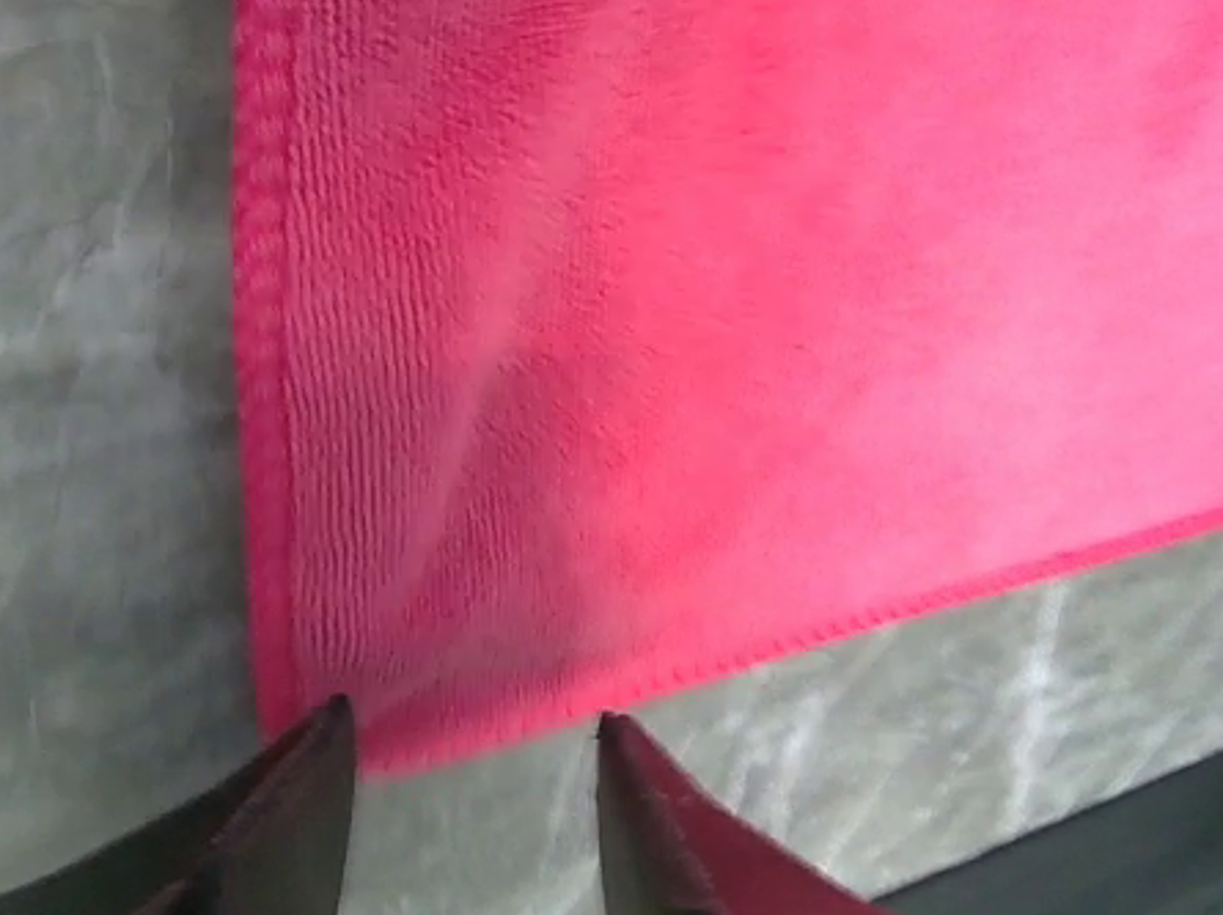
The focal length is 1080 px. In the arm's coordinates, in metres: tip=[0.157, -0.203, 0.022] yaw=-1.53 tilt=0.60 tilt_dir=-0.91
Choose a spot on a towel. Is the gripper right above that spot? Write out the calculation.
Towel: pixel (724, 306)
Spot straight below the gripper: (434, 683)
Gap right in the image ≈ 0.043 m
Gap up in the image ≈ 0.051 m
Image right, in the arm's axes = (cos(yaw), sin(yaw)) = (cos(-1.53), sin(-1.53)) = (0.041, -0.999)
Image up, in the arm's axes = (-sin(yaw), cos(yaw)) = (0.999, 0.041)
Move = gap right * image right + gap up * image up = 0.043 * (0.041, -0.999) + 0.051 * (0.999, 0.041) = (0.053, -0.041) m
Goal = tip + move = (0.157, -0.203) + (0.053, -0.041) = (0.210, -0.244) m
Distance to move = sqrt(0.053^2 + (-0.041)^2) = 0.067 m
Lined up (within 0.02 m)? 0.067 >= 0.02, so no
